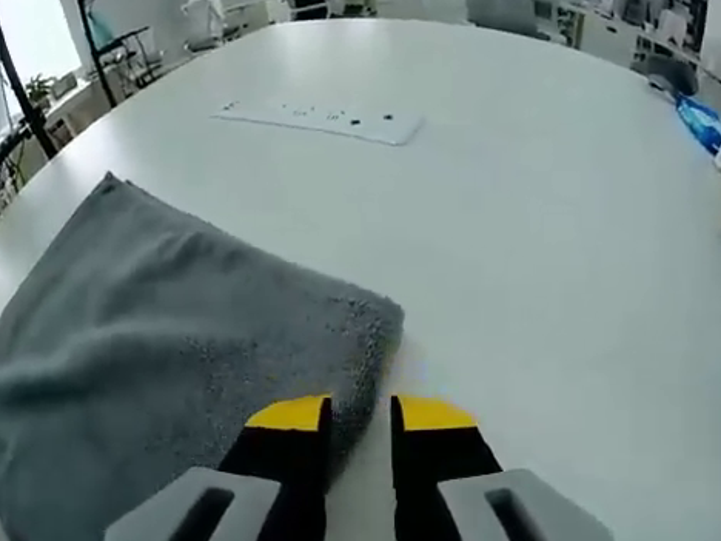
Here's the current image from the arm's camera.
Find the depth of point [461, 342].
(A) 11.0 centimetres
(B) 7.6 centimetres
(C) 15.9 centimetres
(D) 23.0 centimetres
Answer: C
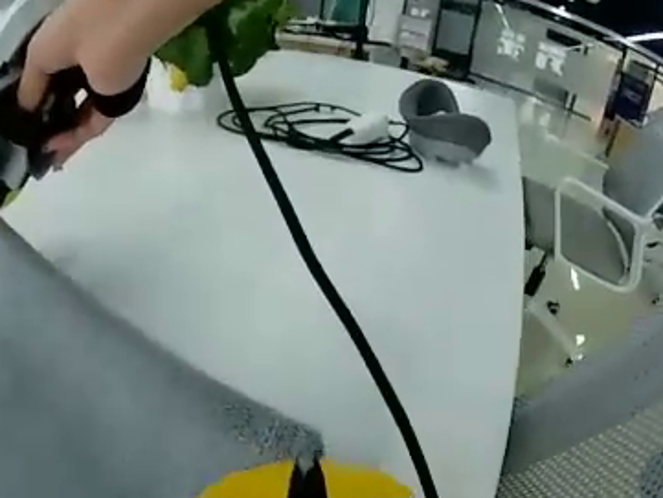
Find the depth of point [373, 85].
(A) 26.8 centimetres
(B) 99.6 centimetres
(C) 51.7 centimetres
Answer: B
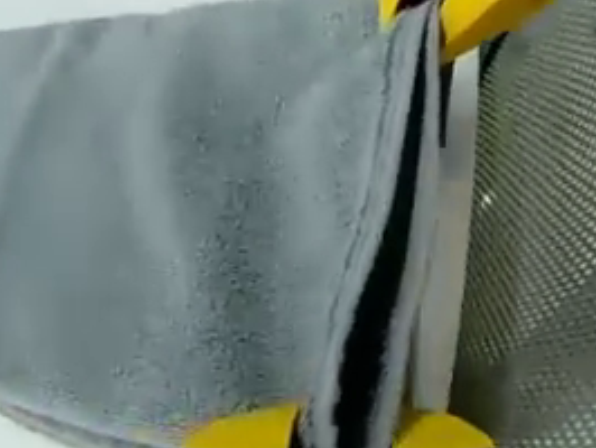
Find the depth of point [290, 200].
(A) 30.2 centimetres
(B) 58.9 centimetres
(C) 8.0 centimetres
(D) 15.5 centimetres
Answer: D
